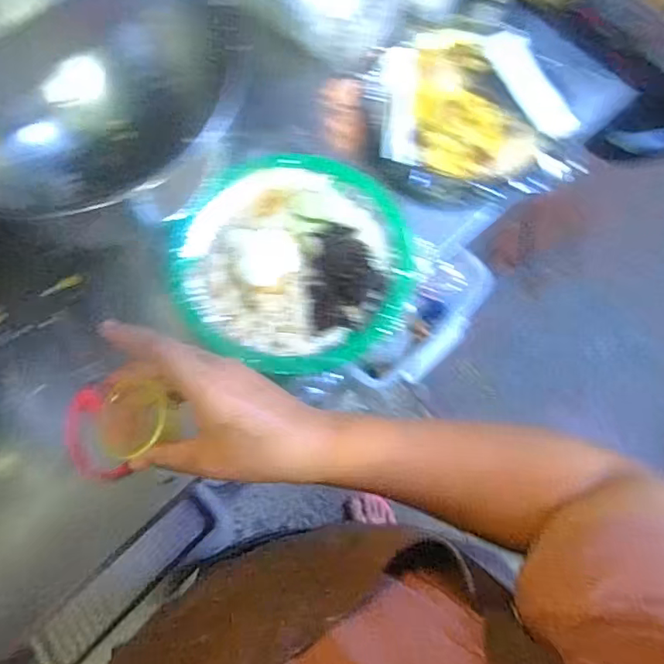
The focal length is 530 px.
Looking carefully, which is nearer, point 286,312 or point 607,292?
point 286,312

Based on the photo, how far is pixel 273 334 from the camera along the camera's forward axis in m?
0.54

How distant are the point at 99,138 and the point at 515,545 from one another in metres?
0.56

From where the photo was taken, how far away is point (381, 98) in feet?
2.08

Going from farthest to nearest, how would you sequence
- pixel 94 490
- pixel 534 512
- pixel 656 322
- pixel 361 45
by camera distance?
pixel 656 322 > pixel 361 45 > pixel 94 490 > pixel 534 512

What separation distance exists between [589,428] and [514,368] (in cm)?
29.4

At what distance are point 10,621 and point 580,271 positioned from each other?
141.5cm

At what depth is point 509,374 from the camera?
166.1cm

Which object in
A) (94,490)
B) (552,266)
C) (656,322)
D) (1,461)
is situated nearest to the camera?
(1,461)

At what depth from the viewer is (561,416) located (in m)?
1.55

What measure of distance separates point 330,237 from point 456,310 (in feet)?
1.51

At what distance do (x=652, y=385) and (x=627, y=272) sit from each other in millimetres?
292

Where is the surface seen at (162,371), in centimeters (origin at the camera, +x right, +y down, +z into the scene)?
(-10.7, 2.5, 33.3)

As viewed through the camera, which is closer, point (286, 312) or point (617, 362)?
point (286, 312)

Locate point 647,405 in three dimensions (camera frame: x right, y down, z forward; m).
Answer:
(0.807, 0.189, 1.350)

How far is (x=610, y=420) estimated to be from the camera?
4.835ft

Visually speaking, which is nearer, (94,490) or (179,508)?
(94,490)

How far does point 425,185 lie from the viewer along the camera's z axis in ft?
2.01

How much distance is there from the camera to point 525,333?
1591 millimetres

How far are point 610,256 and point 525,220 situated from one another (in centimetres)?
23.7

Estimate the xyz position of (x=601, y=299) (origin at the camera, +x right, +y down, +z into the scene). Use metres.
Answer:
(0.714, -0.087, 1.396)

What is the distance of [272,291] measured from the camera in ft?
1.73

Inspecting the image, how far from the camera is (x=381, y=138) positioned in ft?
2.01
